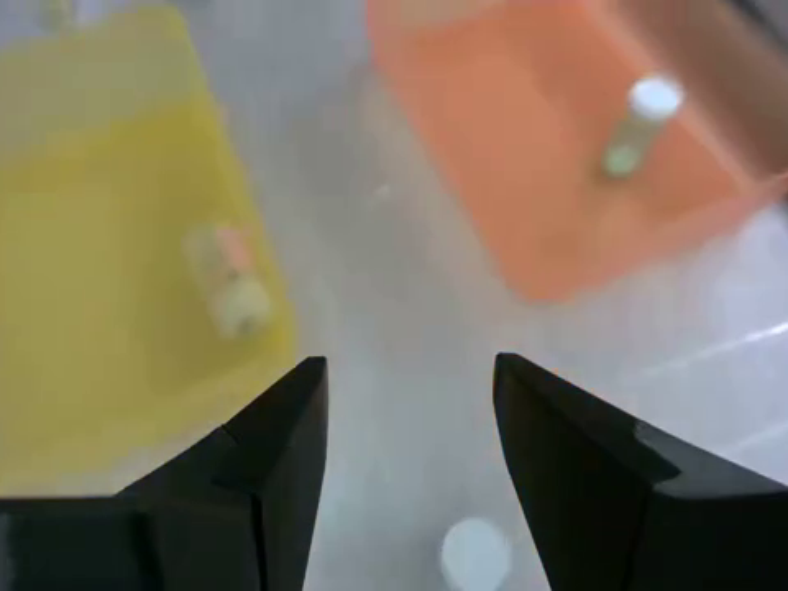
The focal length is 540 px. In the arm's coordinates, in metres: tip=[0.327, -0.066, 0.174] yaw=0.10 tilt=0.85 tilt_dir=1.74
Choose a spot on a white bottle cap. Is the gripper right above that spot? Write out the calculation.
White bottle cap: at (473, 555)
Where the gripper would land: (422, 494)
Gap right in the image ≈ 0.017 m
Gap up in the image ≈ -0.029 m
Image right, in the arm's axes = (cos(yaw), sin(yaw)) = (cos(0.10), sin(0.10)) = (0.995, 0.100)
Image up, in the arm's axes = (-sin(yaw), cos(yaw)) = (-0.100, 0.995)
Move = gap right * image right + gap up * image up = 0.017 * (0.995, 0.100) + (-0.029) * (-0.100, 0.995) = (0.020, -0.027) m
New position = tip + move = (0.327, -0.066) + (0.020, -0.027) = (0.347, -0.093) m
Distance to move = sqrt(0.020^2 + (-0.027)^2) = 0.034 m
Lined up (within 0.02 m)? 0.034 >= 0.02, so no
